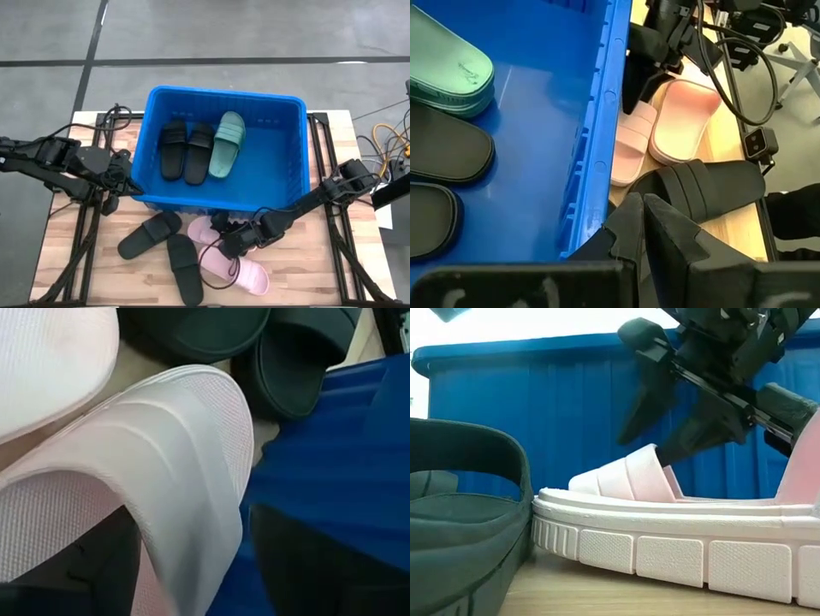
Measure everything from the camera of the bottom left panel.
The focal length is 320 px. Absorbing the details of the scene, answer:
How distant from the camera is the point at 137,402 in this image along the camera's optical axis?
0.419 feet

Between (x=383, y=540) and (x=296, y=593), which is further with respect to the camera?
(x=383, y=540)

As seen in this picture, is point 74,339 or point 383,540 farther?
point 383,540

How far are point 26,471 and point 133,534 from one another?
45mm

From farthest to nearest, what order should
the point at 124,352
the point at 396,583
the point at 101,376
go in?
the point at 124,352 > the point at 101,376 > the point at 396,583

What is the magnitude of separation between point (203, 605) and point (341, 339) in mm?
199

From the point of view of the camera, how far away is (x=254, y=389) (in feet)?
0.708

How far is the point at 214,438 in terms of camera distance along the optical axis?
0.495ft

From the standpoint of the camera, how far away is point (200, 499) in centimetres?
13.1

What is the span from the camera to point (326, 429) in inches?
8.66

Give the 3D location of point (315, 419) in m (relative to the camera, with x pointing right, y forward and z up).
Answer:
(0.077, 0.235, 0.030)

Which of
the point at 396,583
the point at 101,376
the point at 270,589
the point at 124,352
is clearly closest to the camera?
the point at 396,583

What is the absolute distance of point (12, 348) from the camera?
0.096 m

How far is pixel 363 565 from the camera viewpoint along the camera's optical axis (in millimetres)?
68

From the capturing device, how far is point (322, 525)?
157mm

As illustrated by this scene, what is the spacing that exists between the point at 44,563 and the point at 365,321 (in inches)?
17.47

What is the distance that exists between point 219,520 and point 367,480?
3.05 inches

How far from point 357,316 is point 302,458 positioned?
4.77 inches

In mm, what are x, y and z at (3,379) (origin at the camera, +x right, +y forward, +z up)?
(-63, 95, 26)

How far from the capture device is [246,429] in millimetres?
179

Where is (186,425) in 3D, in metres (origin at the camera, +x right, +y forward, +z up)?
(-0.008, 0.131, 0.015)

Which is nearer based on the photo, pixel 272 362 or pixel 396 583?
pixel 396 583

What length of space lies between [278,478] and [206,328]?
0.314 ft
